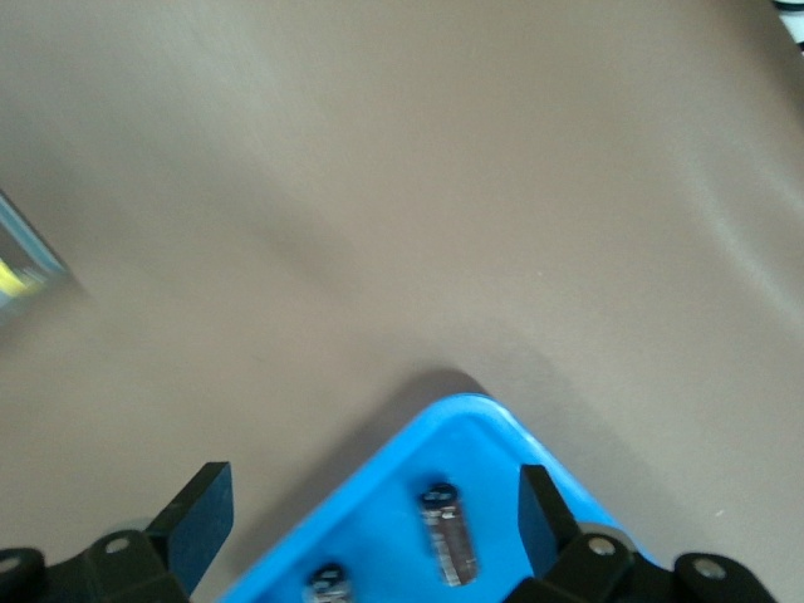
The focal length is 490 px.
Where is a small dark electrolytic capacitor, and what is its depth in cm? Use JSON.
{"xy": [442, 511], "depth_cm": 32.1}
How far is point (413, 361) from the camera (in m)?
0.328
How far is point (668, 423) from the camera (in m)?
0.349
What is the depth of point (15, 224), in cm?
28.9
